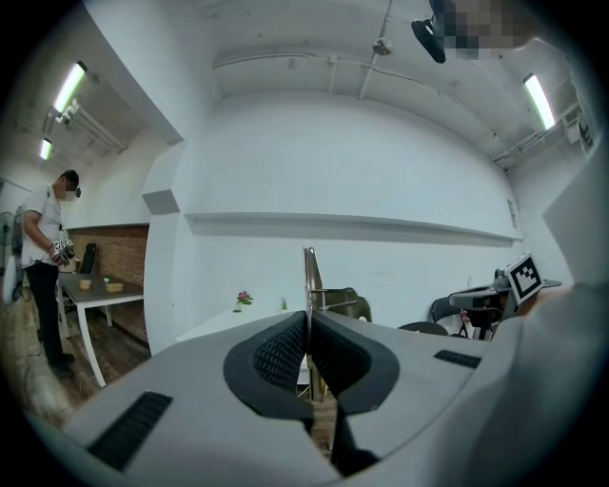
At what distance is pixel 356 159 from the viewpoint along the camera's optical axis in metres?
1.150

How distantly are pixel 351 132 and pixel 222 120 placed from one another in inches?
56.32

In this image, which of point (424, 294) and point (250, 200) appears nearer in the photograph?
point (250, 200)

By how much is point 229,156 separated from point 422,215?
6.036ft

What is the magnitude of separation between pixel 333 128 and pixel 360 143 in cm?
30.4

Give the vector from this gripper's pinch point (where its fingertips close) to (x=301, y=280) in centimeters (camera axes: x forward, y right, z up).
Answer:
(103.3, -4.3, -24.8)

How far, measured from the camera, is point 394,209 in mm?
1088

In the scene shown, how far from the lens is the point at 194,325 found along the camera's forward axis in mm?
1039

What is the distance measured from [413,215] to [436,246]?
0.559m

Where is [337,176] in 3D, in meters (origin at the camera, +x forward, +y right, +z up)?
(1.111, 0.263, 0.552)

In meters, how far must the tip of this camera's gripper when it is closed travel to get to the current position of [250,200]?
1.106

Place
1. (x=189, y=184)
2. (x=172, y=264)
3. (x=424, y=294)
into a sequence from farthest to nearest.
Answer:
1. (x=424, y=294)
2. (x=189, y=184)
3. (x=172, y=264)

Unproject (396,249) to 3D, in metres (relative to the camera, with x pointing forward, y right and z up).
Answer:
(1.215, 0.848, -0.062)

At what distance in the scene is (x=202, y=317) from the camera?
1056mm

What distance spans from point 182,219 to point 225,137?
0.911 meters

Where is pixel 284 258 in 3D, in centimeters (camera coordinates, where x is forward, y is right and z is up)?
(116.4, -16.8, -12.5)

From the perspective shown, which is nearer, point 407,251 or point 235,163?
point 235,163

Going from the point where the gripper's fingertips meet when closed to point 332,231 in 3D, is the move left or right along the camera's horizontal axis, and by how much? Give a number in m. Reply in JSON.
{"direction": "right", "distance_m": 0.223}

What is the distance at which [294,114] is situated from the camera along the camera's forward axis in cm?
122.1

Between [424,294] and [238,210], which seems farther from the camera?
[424,294]

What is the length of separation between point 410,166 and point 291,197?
1.258m

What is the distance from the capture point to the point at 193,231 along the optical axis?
1.146m

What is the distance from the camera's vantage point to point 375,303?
113.8 cm

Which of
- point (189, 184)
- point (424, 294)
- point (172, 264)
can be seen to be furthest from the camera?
point (424, 294)

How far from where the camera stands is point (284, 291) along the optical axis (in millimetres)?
1123

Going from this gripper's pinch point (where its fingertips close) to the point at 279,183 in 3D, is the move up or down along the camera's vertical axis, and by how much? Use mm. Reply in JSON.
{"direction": "up", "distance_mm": 530}

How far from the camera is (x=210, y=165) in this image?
3.581 feet
